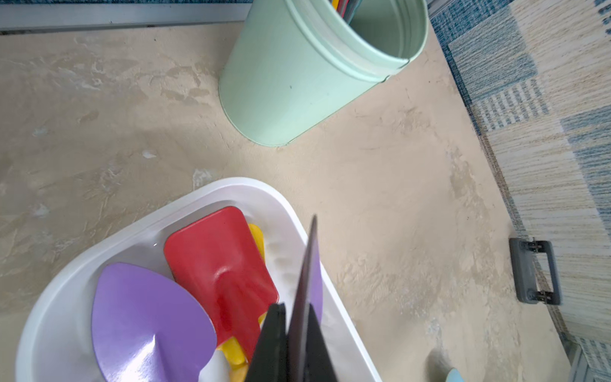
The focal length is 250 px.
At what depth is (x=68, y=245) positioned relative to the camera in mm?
173

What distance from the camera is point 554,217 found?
0.532 metres

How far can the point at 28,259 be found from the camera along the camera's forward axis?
0.161m

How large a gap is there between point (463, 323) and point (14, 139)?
53.6 cm

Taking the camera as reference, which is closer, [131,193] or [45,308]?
[45,308]

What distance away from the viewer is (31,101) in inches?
6.66

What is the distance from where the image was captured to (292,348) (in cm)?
7.4

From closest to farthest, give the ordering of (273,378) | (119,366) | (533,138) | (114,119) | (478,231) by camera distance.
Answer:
(273,378) < (119,366) < (114,119) < (478,231) < (533,138)

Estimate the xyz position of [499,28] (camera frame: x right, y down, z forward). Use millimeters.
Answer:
(367, -292, 482)

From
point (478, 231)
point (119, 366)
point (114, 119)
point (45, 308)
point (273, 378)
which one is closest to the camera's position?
point (273, 378)

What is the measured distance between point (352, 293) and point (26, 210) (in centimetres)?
29.2

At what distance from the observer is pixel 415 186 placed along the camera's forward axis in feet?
1.290

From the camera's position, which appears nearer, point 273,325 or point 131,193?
point 273,325

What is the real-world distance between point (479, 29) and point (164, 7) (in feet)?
1.877

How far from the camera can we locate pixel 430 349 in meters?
0.350

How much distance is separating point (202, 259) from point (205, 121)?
0.121 metres

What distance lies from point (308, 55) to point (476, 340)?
1.500 feet

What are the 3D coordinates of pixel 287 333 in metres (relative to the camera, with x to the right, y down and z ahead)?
(-0.006, 0.041, 0.081)

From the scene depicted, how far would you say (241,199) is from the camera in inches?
8.14

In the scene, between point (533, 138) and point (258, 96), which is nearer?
point (258, 96)

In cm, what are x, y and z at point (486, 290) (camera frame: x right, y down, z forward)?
(29.4, 15.1, 44.3)

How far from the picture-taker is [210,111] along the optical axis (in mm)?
242

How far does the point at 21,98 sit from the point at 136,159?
8.2 cm
